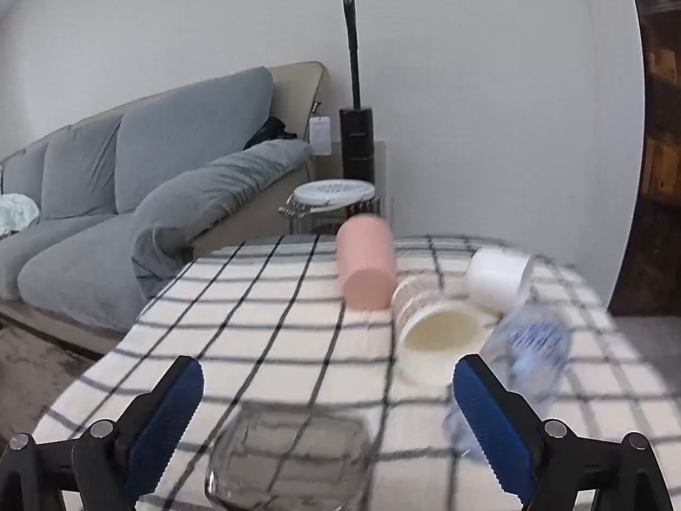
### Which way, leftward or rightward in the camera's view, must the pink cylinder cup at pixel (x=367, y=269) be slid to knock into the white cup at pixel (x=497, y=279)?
Rightward

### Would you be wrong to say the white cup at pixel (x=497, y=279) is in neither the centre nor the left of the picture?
No

